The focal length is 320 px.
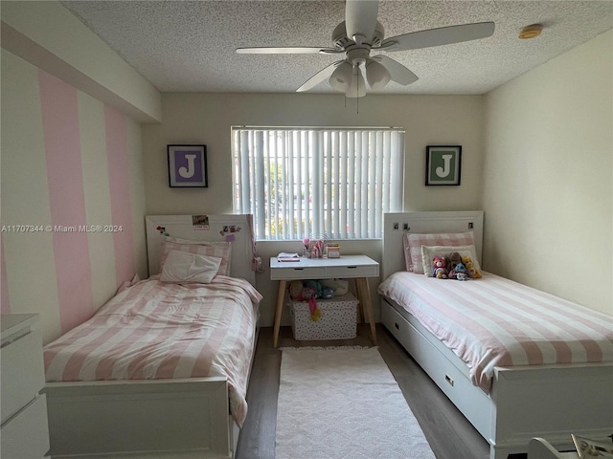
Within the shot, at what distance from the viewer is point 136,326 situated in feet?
6.17

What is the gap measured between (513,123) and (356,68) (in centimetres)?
197

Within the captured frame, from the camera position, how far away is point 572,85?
2250mm

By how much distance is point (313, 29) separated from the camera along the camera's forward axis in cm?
191

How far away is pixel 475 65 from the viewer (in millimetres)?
2506

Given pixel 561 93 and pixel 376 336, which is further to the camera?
pixel 376 336

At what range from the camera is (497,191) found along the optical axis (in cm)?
313

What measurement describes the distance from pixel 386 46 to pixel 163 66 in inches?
68.8

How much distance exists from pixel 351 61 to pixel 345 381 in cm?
207

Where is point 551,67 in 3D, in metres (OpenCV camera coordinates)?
(1.84, -1.22, 2.42)

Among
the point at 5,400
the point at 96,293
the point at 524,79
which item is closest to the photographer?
the point at 5,400

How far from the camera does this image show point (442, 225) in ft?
10.9

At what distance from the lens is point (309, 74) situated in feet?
8.71

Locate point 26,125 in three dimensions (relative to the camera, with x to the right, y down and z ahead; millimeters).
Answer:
(-1422, -527, 1631)

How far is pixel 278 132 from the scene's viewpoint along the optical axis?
3215mm

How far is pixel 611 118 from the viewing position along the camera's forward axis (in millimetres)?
1982

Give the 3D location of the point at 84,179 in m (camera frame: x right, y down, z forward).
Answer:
(-1.47, -0.33, 2.13)

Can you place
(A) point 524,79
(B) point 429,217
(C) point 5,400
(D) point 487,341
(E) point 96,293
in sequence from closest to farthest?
(C) point 5,400
(D) point 487,341
(E) point 96,293
(A) point 524,79
(B) point 429,217

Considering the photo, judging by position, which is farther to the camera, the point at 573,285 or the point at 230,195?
the point at 230,195

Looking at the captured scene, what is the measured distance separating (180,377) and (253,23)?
1906 millimetres

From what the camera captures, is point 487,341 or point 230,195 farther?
point 230,195

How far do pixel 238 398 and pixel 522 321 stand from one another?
1584mm

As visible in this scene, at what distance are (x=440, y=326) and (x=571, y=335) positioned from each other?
0.66 m
